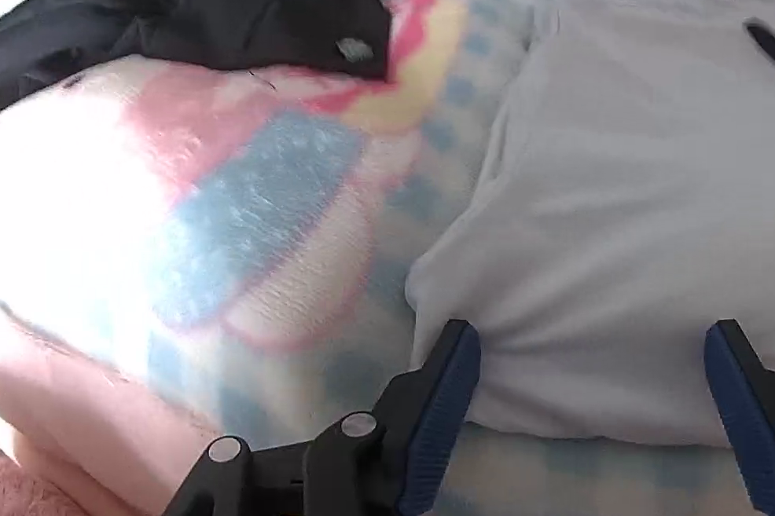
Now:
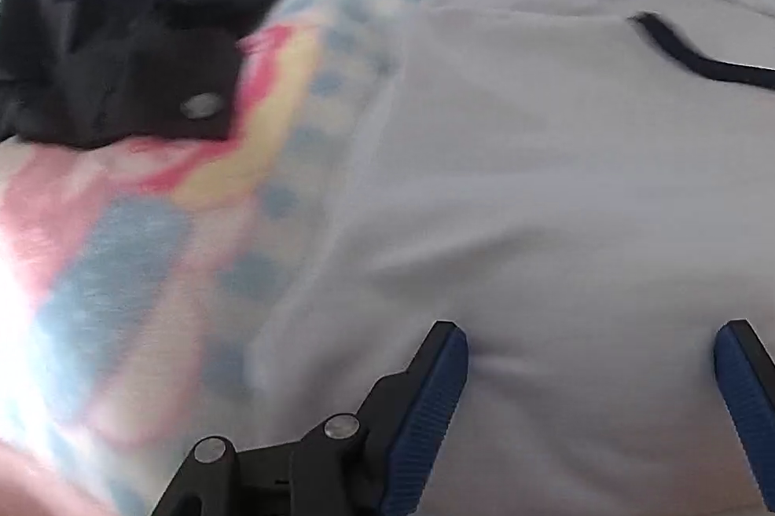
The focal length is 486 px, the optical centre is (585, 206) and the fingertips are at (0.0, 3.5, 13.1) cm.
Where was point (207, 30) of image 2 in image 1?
out of view
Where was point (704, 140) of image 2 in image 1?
out of view
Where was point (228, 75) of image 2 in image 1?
[377, 26]
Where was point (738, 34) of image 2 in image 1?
out of view
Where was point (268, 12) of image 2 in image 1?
out of view
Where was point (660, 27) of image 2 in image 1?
[766, 34]
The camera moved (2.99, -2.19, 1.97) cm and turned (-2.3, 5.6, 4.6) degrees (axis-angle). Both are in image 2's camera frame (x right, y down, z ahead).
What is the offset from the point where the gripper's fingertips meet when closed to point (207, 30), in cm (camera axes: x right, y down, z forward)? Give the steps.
Same point in image 1: out of view, so can't triangulate
Estimated depth: about 15.2 cm
Right of the camera: about -16.4 cm
Down from the camera: about -7.6 cm
From the fingertips = (right, down, depth) - fingertips = (-16.4, -7.6, 15.2) - (0.0, 3.5, 13.1) = (-16.4, -11.1, 2.1) cm
Between the fingers? no
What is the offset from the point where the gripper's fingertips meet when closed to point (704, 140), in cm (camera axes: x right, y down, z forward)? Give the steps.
Same point in image 1: out of view, so can't triangulate
Estimated depth: about 18.5 cm
Right of the camera = (x - centre x) * depth / focal length = (704 - 585) * 18.5 / 486 = 4.5 cm
Down from the camera = (y - centre y) * depth / focal length = (140 - 206) * 18.5 / 486 = -2.5 cm
From the fingertips = (right, down, depth) - fingertips = (4.5, -2.5, 18.5) - (0.0, 3.5, 13.1) = (4.5, -6.0, 5.4) cm
Between the fingers? no
